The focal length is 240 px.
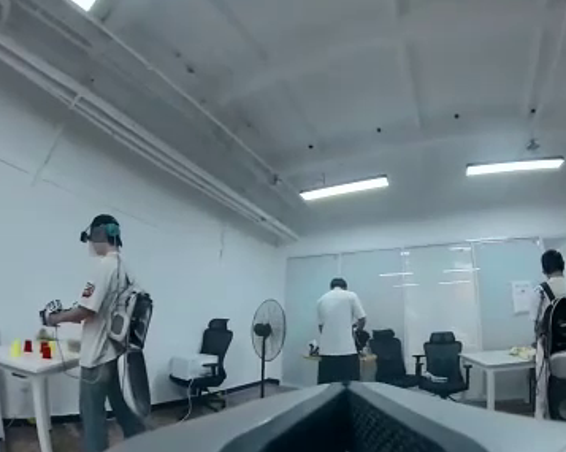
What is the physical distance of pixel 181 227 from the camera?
10.661ft

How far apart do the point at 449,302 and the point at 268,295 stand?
10.310ft

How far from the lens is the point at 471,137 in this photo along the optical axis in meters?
2.578

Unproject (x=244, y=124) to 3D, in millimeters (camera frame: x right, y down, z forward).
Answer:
(-597, -1508, 3625)

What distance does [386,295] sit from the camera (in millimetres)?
3434

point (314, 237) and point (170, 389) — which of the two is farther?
point (314, 237)

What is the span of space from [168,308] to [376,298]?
9.849 ft

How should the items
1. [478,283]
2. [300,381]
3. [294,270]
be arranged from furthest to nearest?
1. [294,270]
2. [300,381]
3. [478,283]

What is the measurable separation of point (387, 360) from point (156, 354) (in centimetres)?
296.6

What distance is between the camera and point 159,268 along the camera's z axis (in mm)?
2869

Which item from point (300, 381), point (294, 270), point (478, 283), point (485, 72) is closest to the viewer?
point (485, 72)

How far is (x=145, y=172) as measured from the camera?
2.941 meters

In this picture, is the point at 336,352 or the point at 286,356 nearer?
the point at 336,352

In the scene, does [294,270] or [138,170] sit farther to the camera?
[294,270]

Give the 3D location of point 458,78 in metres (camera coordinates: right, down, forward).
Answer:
(1.953, -1.912, 2.229)

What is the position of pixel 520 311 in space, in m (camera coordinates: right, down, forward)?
(3.322, 1.113, 2.157)

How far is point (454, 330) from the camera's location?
2.640 metres

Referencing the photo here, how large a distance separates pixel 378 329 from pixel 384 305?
0.401 m

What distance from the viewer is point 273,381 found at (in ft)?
12.659

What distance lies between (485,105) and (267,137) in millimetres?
3182

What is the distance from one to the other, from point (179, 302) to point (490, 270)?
174.46 inches

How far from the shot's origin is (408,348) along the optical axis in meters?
2.909

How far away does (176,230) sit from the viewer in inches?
125.49
